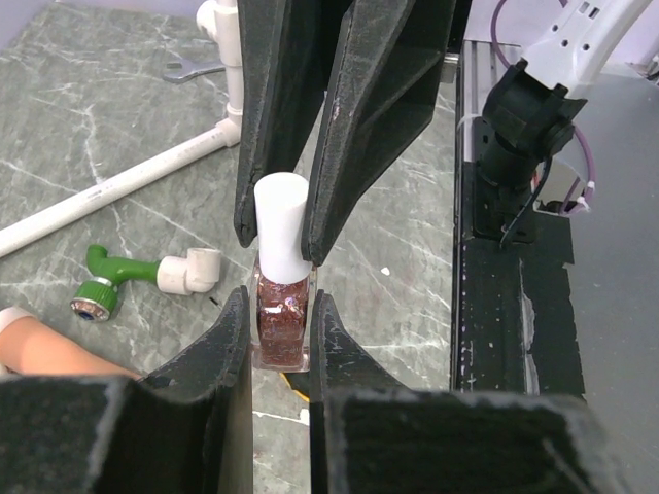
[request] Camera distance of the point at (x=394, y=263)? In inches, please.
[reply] 19.6in.
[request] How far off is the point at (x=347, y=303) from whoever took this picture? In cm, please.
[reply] 46.8cm.
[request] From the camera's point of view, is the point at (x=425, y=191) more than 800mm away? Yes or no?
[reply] No.
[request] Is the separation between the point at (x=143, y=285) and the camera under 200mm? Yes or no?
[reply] No.
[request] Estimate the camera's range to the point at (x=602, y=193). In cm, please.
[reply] 56.5cm.
